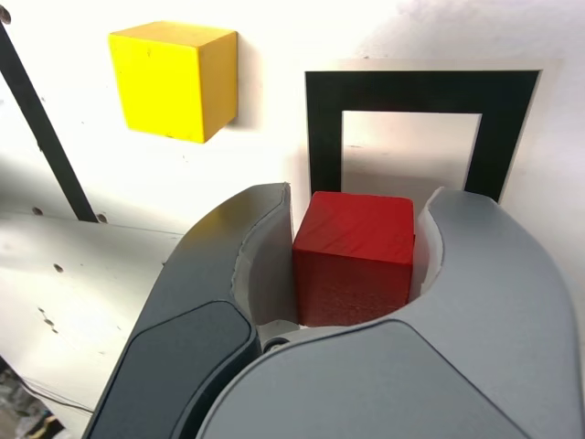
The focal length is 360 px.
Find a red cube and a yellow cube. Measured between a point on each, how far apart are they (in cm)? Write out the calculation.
Red cube: at (345, 281), depth ≈ 12.2 cm
Yellow cube: at (175, 68), depth ≈ 14.1 cm
Gap in the image plane ≈ 10.4 cm
Depth gap = 14.1 - 12.2 = 1.9 cm
Straight-line distance = √(gap in the image plane² + depth gap²) = √(10.4² + 1.9²) = 10.6 cm
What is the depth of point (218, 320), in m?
0.07
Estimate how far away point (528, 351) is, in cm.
5.7
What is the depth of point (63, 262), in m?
0.32
